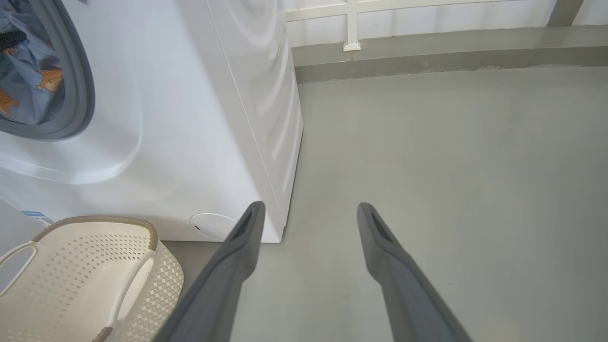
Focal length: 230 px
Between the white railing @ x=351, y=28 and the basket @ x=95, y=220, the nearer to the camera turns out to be the basket.
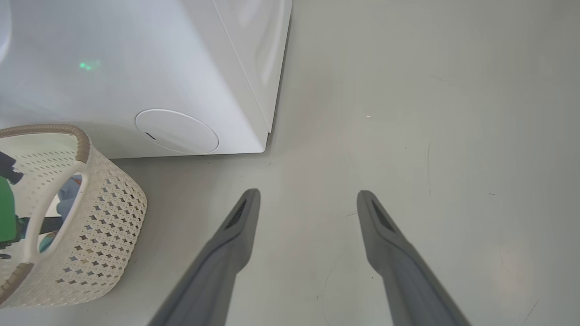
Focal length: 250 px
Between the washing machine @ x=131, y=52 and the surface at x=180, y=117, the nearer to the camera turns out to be the washing machine @ x=131, y=52.
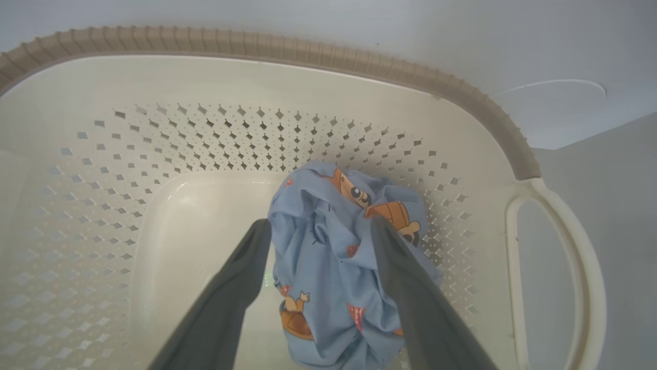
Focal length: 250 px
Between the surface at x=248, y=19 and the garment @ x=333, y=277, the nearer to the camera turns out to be the surface at x=248, y=19.
